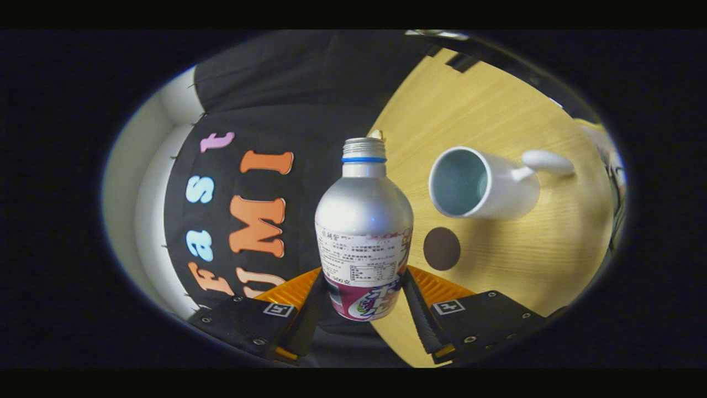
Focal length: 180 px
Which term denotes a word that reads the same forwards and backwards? A palindrome
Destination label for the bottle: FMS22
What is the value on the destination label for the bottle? FMS22
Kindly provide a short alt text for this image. Wide-angle view of a gripper at a silver bottle beside a white mug and colourful letters.
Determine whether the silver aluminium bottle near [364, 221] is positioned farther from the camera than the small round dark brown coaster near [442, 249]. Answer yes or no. no
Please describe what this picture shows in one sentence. A fisheye view shows a gripper with orange and black fingers around a silver bottle, with a white mug lying on its side on a wooden table and colourful letters on a dark surface.
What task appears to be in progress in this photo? Grasping or moving a bottle
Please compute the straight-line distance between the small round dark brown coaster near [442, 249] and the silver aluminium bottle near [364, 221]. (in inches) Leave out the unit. 6.8
